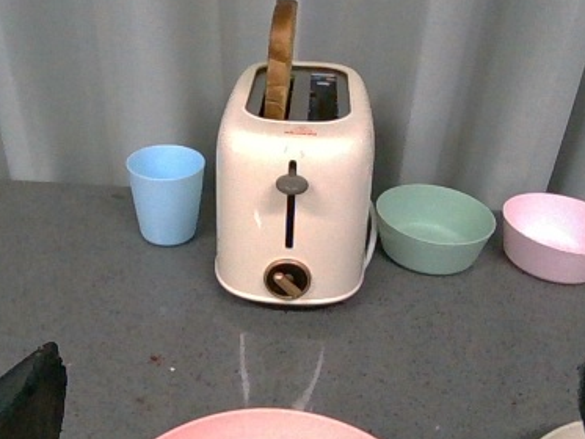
> Which one is deeper in the image, the surface at [281, 272] or the surface at [513, 184]?
From the camera's viewpoint, the farther of the surface at [513, 184] and the surface at [281, 272] is the surface at [513, 184].
> From where this photo was taken, how far away is the surface at [118, 334] (cm)?
The surface at [118, 334] appears at a camera distance of 51.8 cm.
> closer to camera: the surface at [562, 68] or the surface at [130, 306]?
The nearer to the camera, of the surface at [562, 68] and the surface at [130, 306], is the surface at [130, 306].
> In this picture, how far from the camera is the surface at [96, 170] (cm)?
The z-distance from the camera to the surface at [96, 170] is 76.3 cm.
> Estimate the distance from the camera to the surface at [414, 152]. Measure in cm.
The depth at the surface at [414, 152] is 71.8 cm.
